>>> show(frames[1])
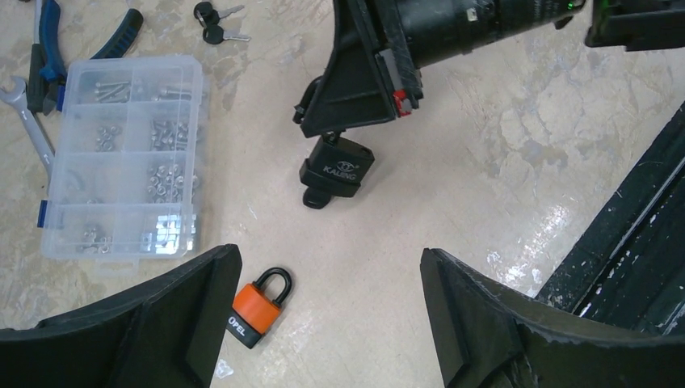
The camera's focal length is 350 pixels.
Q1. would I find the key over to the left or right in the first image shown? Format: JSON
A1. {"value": "left"}

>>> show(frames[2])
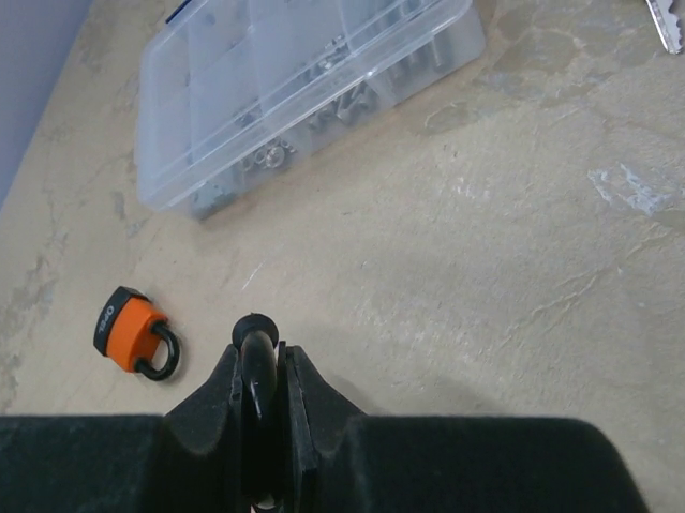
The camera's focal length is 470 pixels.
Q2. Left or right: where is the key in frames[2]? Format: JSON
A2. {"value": "right"}

